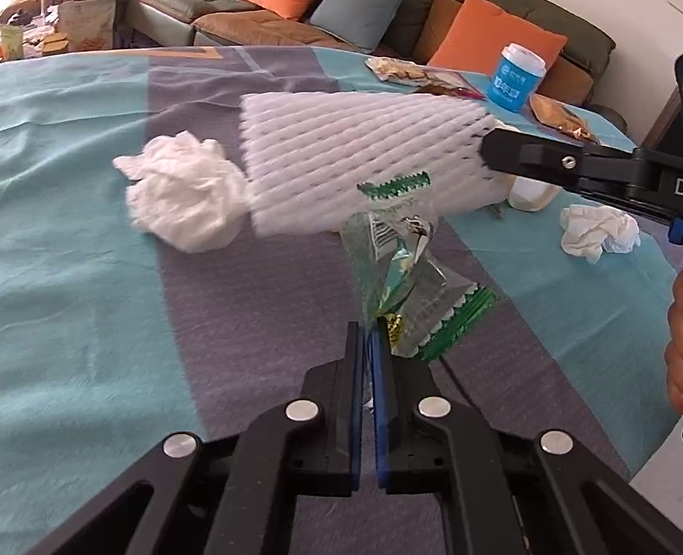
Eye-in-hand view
Q: Would you say the point at (260, 176) sits under 10 in away from the camera?
A: yes
Q: Is the point at (187, 281) or the point at (399, 412) the nearer one? Tell me briefly.
A: The nearer one is the point at (399, 412).
Q: Distance between the point at (420, 57) and the point at (260, 176) please
Tell me briefly.
A: 61.0 in
Q: distance camera the point at (420, 57)
Tell me briefly.
A: 54.4 in or so.
Q: Give me the range from the camera to the point at (605, 451). Tell me briefly.
A: Close to 5.9 in.
Q: Is the point at (535, 372) nearer to the camera than the point at (429, 59), or the other way round? Tell me briefly.
A: The point at (535, 372), it seems.
Q: Please give distance of the point at (605, 451) from the point at (187, 281). Tell me briefly.
A: I get 8.3 in.
